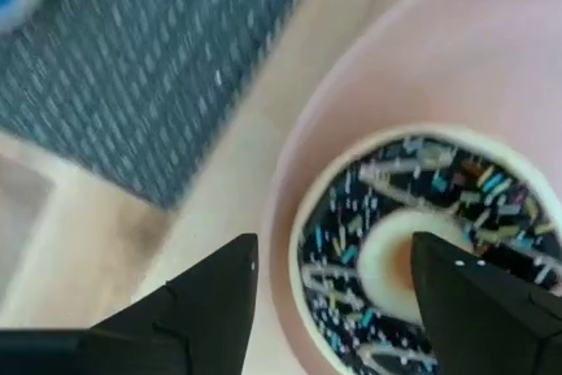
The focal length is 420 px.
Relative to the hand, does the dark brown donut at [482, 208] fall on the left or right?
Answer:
Hmm, right.
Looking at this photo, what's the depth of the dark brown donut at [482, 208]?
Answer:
It's 4.3 in away.
